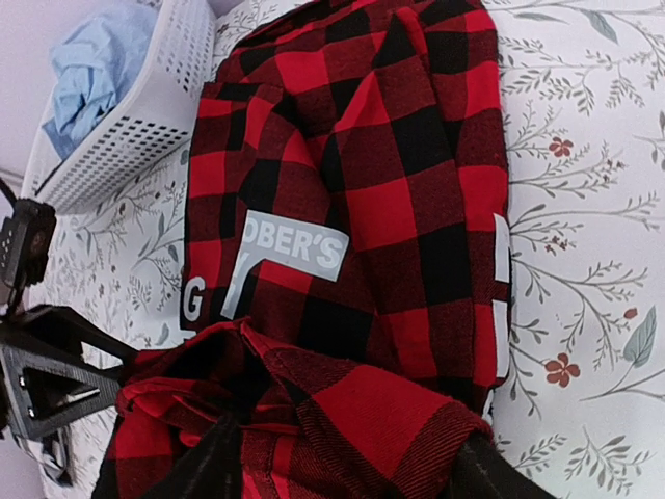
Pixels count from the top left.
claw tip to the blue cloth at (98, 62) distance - 42 centimeters.
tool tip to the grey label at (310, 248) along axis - 11 centimeters.
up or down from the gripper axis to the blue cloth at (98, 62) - Up.
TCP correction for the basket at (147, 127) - 16 centimeters left, 7 centimeters up.
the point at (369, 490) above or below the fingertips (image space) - Below.
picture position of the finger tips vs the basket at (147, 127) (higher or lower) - Lower.
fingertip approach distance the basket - 23 centimeters.
